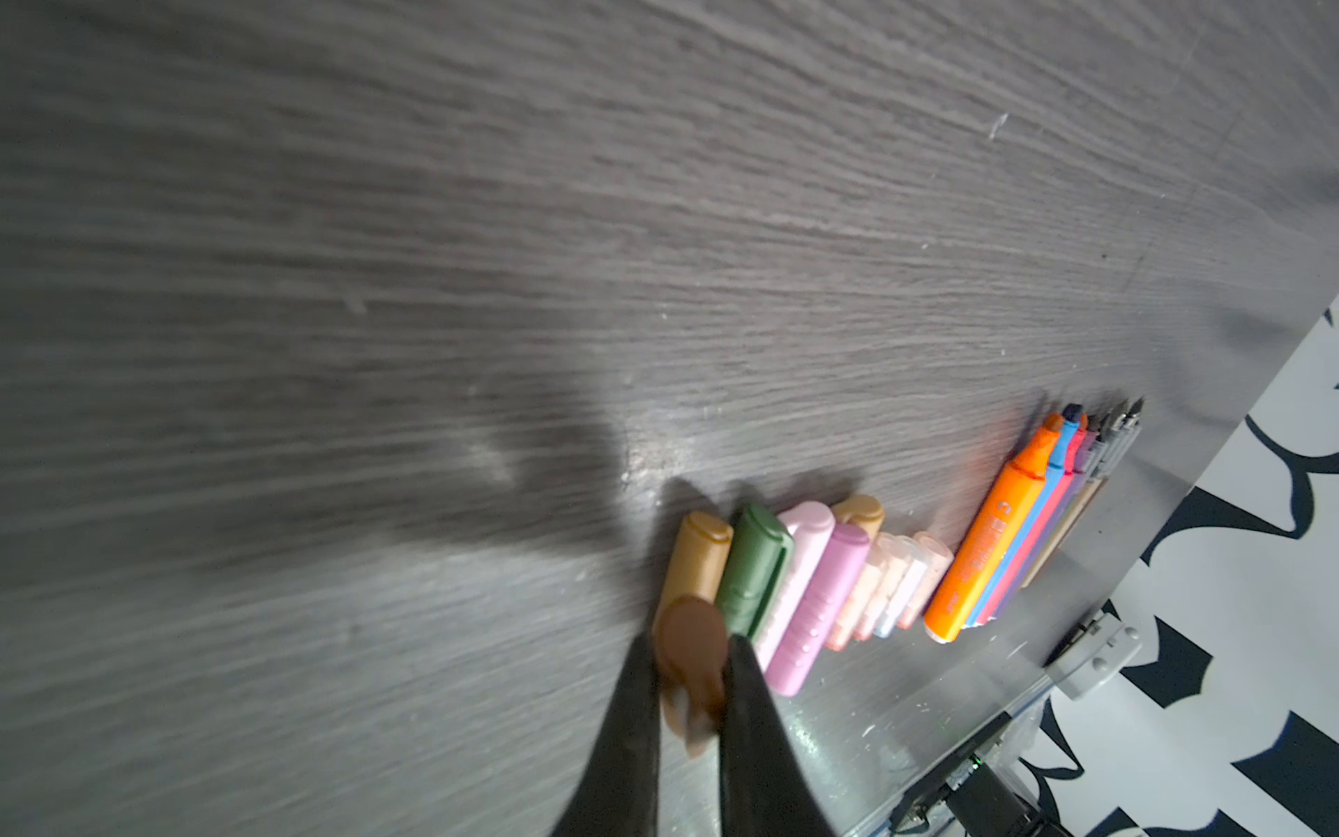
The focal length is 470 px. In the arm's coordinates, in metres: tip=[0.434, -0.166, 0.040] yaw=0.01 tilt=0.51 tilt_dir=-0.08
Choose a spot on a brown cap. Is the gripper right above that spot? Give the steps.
Brown cap: at (692, 637)
Spot straight below the gripper: (629, 574)
Gap right in the picture ≈ 0.000 m
Gap up in the picture ≈ 0.013 m, after correcting for the viewing angle (in raw pixels, the point is below the landing spot)
Picture right, in the arm's axes = (cos(yaw), sin(yaw)) = (cos(0.01), sin(0.01)) = (1.000, 0.010)
Picture up, in the arm's axes = (-sin(yaw), cos(yaw)) = (-0.010, 1.000)
Move = gap right × picture right + gap up × picture up = 0.000 × (1.000, 0.010) + 0.013 × (-0.010, 1.000) = (0.000, 0.013) m
Goal = tip + move = (0.434, -0.166) + (0.000, 0.013) = (0.434, -0.153) m
Distance to move = √(0.000² + 0.013²) = 0.013 m
Lined up (within 0.02 m)? 0.013 < 0.02, so yes
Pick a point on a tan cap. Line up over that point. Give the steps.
Tan cap: at (699, 559)
Spot straight below the gripper: (629, 574)
Gap right in the picture ≈ 0.014 m
Gap up in the picture ≈ 0.007 m
Picture right, in the arm's axes = (cos(yaw), sin(yaw)) = (cos(0.01), sin(0.01)) = (1.000, 0.010)
Picture up, in the arm's axes = (-sin(yaw), cos(yaw)) = (-0.010, 1.000)
Move = gap right × picture right + gap up × picture up = 0.014 × (1.000, 0.010) + 0.007 × (-0.010, 1.000) = (0.014, 0.007) m
Goal = tip + move = (0.434, -0.166) + (0.014, 0.007) = (0.448, -0.159) m
Distance to move = √(0.014² + 0.007²) = 0.016 m
Lined up to begin with (within 0.02 m)? 0.016 < 0.02, so yes
